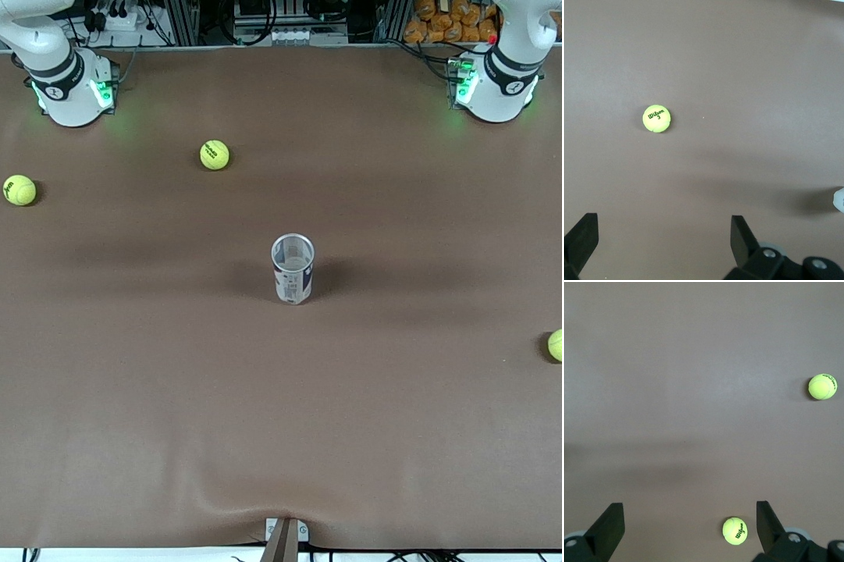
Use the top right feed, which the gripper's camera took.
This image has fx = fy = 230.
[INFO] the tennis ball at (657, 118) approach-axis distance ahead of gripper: 15.2 in
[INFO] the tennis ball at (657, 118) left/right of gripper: left
